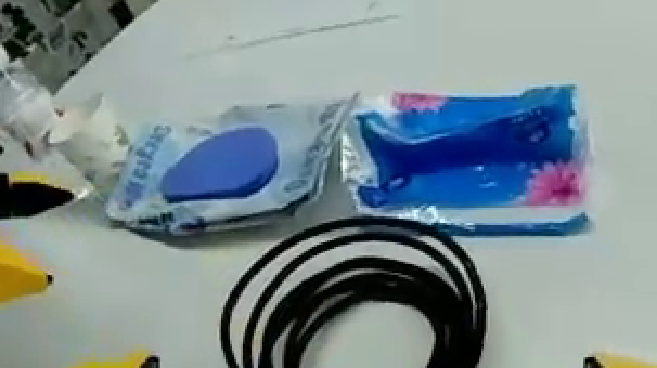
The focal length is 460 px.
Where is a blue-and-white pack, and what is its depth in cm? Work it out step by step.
Position in the image: (475, 165)
Edge pixels: (343, 160), (586, 160)
Size in the image = 586 - 343 = 243 px
True size ≈ 13.8 cm
Depth = focal length * true size / size in the image = 460 * 13.8 / 243 = 26.1 cm
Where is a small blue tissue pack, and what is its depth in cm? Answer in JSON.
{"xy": [239, 169], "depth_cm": 31.2}
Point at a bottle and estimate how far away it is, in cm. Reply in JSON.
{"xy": [22, 104], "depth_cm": 34.1}
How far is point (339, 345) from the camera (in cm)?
20.6
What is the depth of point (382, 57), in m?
0.396
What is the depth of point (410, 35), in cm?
40.9
